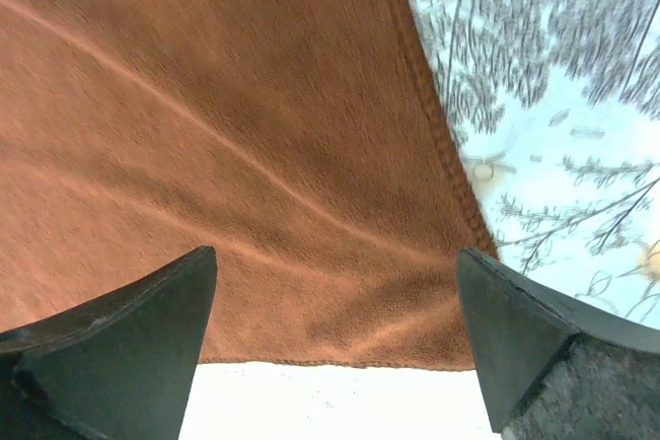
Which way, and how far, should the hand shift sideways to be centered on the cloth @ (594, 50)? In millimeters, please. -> right 73 mm
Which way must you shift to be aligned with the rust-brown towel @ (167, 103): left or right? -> left
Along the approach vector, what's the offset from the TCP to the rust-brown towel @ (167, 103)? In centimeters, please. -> approximately 6.2 cm
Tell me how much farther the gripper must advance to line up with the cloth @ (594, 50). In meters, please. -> approximately 0.030 m
